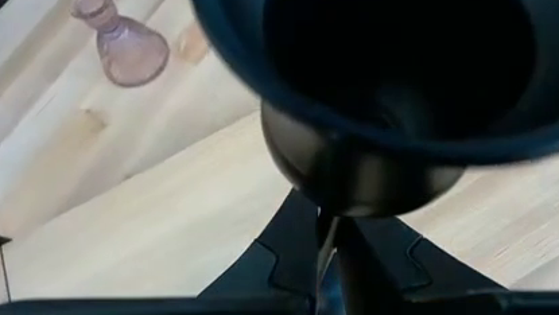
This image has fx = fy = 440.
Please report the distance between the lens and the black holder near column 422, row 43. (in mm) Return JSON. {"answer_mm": 83}
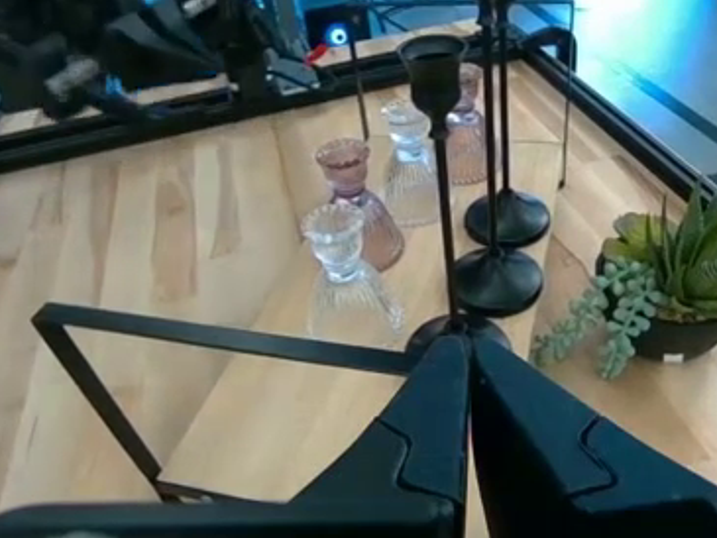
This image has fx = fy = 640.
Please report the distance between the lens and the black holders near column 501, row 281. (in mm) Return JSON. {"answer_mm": 437}
